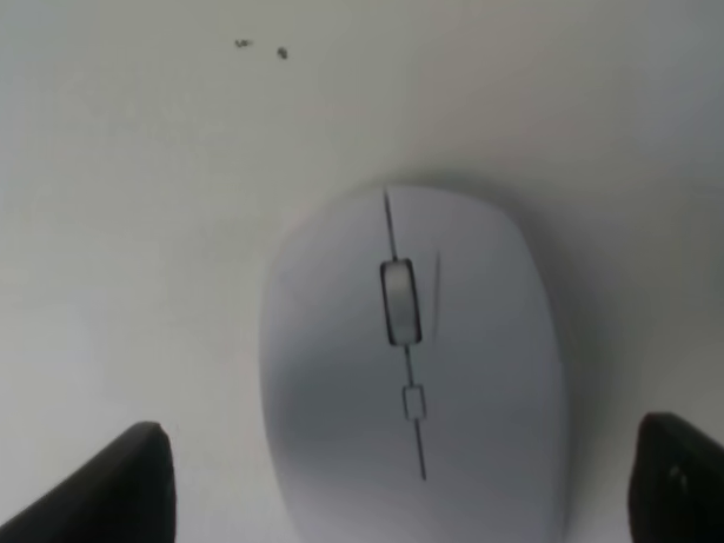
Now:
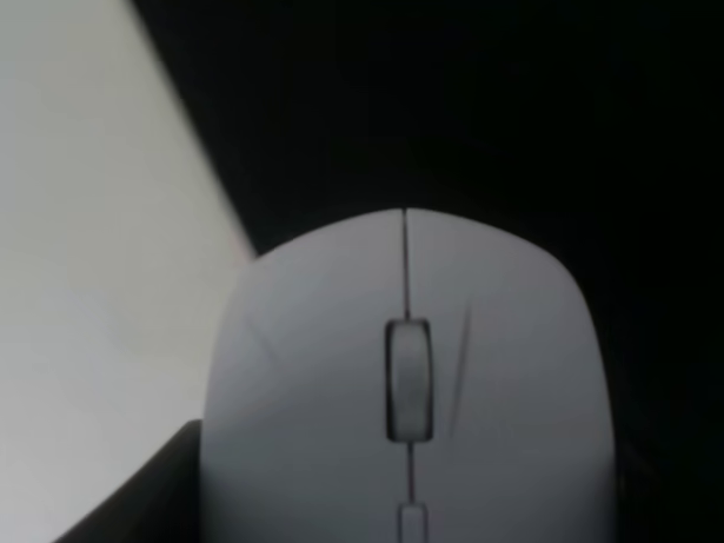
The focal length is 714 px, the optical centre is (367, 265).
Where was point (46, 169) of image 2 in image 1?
out of view
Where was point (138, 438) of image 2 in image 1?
out of view
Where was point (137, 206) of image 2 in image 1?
out of view
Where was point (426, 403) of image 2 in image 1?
moved
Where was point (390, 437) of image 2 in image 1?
moved
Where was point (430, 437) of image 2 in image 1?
moved
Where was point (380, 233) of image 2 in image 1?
moved
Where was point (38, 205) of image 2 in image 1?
out of view
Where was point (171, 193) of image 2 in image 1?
out of view
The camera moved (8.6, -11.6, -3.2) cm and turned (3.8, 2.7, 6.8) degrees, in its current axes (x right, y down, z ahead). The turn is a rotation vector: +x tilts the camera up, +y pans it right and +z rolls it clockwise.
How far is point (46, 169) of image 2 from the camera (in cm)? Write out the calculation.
Same point in image 1: out of view, so can't triangulate
Depth by eye ≈ 18.5 cm
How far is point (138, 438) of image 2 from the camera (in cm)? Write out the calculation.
Same point in image 1: out of view, so can't triangulate
Depth by eye ≈ 18.9 cm
